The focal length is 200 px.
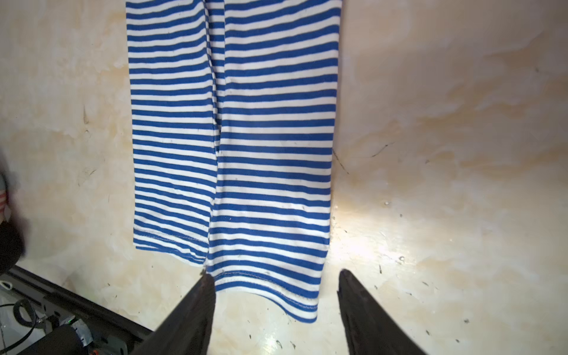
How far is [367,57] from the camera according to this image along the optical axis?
13.7cm

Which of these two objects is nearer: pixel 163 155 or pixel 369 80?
pixel 369 80

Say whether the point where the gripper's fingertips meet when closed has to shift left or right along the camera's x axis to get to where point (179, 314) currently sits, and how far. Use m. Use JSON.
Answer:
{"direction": "left", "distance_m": 0.032}

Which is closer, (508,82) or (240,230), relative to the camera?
(508,82)

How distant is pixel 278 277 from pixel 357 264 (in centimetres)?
6.8

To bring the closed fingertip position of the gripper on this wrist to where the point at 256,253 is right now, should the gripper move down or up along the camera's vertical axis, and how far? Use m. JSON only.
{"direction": "down", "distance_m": 0.022}

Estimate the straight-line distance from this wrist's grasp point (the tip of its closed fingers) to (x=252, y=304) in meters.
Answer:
0.127

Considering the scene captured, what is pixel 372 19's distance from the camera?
0.133m

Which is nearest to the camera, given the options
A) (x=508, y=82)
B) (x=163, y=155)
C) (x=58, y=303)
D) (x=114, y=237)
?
(x=508, y=82)

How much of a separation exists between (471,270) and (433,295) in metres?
0.029

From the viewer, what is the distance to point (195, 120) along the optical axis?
0.623 ft

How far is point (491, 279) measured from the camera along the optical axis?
128mm

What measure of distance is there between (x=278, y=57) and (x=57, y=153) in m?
0.334

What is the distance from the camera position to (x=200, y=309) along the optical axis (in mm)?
77

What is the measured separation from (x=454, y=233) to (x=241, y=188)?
159 mm

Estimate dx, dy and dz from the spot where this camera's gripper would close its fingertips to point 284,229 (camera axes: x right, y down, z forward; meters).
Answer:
(0.008, -0.002, 0.078)

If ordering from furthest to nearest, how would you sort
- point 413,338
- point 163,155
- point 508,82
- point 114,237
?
point 114,237
point 163,155
point 413,338
point 508,82

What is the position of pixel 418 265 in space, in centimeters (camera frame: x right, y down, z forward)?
(10.2, 6.5, 14.2)

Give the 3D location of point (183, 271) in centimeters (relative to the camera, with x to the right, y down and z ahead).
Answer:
(-10.3, 10.6, 22.1)

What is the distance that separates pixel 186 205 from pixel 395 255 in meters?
0.193

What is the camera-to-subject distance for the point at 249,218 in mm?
180

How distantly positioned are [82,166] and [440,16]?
1.275ft

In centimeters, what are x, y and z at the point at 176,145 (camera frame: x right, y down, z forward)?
(-10.1, -2.2, 20.2)

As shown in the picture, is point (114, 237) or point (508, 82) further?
point (114, 237)

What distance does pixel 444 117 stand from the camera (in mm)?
126

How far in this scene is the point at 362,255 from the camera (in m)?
0.154

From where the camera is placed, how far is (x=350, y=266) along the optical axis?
15.8 cm
